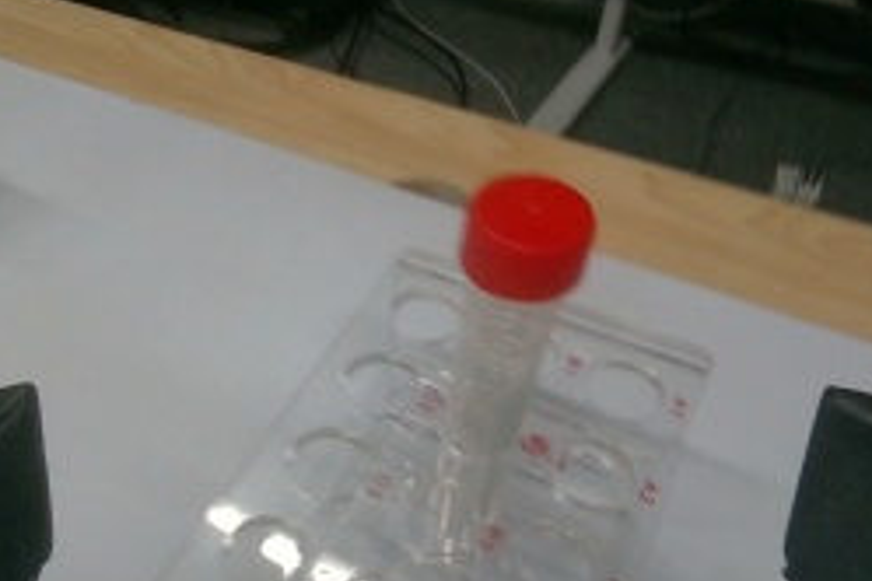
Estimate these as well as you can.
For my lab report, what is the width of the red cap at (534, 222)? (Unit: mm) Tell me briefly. Somewhere near 19 millimetres.
